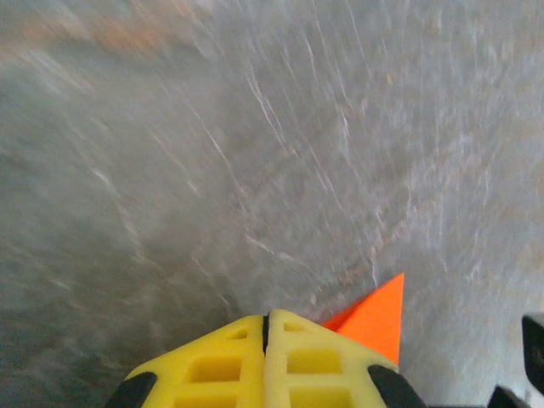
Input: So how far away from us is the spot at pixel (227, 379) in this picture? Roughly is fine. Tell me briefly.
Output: Approximately 6 centimeters.
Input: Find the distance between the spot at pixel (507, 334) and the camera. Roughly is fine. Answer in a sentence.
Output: The depth is 37 centimeters.
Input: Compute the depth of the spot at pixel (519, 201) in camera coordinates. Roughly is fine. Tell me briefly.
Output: Roughly 31 centimeters from the viewpoint.
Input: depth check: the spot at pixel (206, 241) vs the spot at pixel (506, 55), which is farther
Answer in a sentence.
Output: The spot at pixel (506, 55) is farther.
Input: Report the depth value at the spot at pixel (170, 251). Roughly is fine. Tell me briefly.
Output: Roughly 8 centimeters from the viewpoint.
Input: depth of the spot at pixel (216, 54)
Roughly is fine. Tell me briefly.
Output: Roughly 8 centimeters from the viewpoint.
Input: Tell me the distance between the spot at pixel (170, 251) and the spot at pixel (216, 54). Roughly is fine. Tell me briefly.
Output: Around 5 centimeters, point to point.
